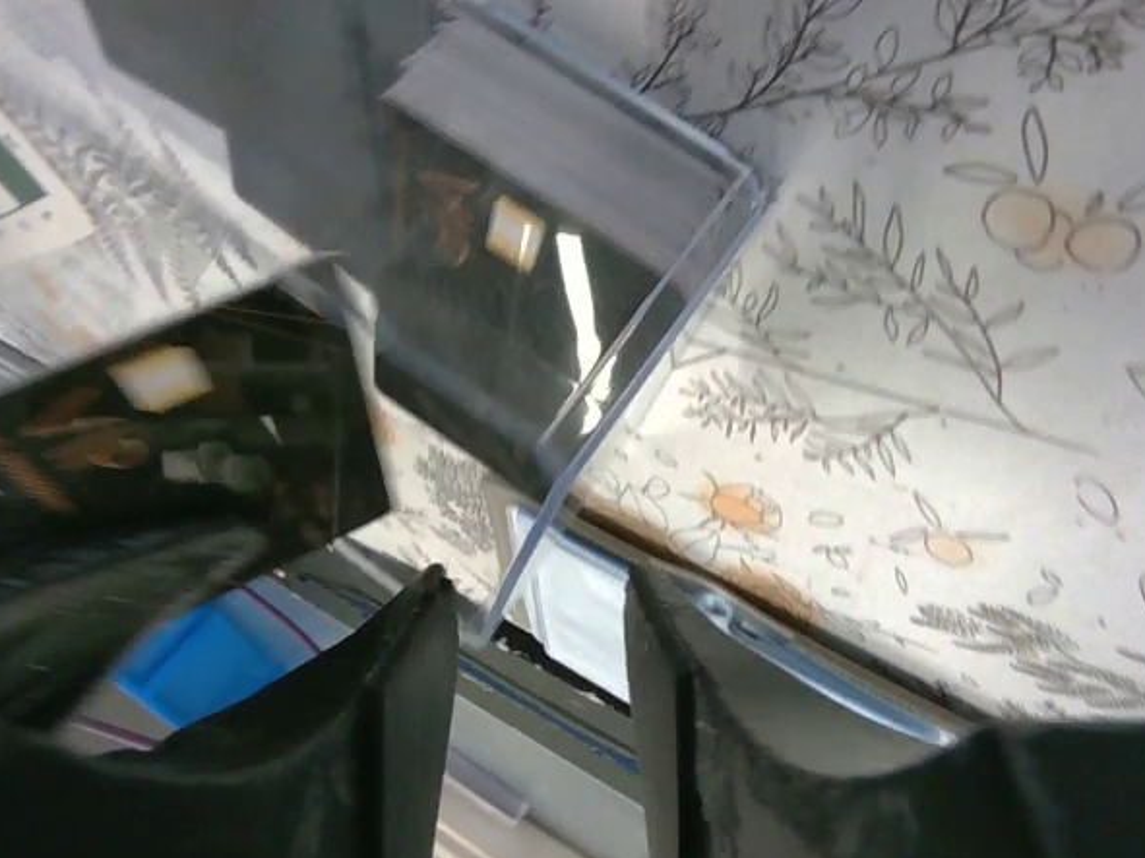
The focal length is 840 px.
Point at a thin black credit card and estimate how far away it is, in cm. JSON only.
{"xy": [208, 415], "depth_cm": 13.2}
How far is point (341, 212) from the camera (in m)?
0.200
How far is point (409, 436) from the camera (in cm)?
28.1
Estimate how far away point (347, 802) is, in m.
0.072
